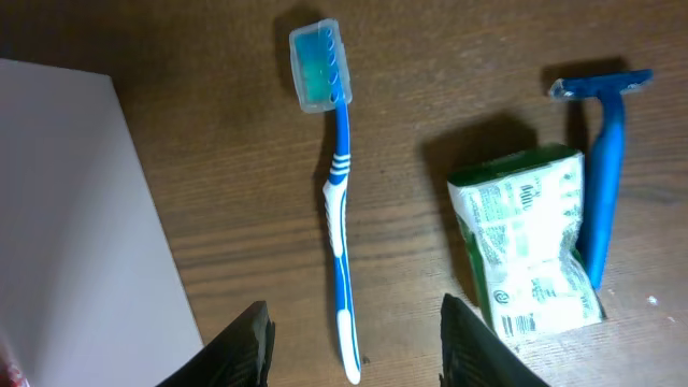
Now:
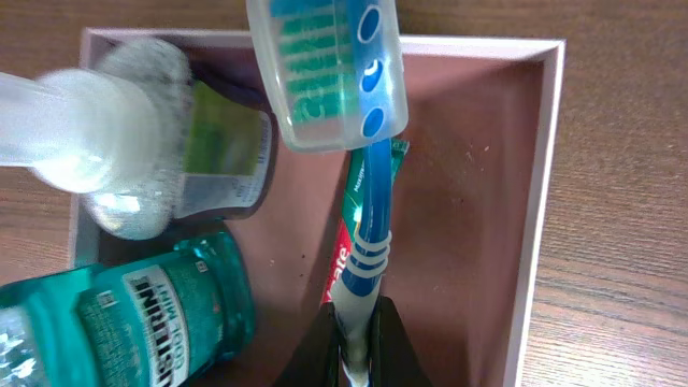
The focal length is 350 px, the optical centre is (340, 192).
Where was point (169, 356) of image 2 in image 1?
out of view
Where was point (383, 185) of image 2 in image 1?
moved
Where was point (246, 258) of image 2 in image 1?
out of view
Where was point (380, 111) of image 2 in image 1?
moved
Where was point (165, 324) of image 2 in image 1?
out of view
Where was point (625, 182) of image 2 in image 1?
[280, 125]
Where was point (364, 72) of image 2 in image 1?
moved
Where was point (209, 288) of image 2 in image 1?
out of view
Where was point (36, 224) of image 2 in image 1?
out of view
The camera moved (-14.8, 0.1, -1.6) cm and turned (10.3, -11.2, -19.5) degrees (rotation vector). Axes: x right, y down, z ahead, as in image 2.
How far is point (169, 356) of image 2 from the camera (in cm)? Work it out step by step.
Same point in image 1: out of view, so can't triangulate
Depth ≈ 15.6 cm
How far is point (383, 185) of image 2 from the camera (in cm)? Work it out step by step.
Same point in image 1: it moved, so can't triangulate
Depth ≈ 7.8 cm
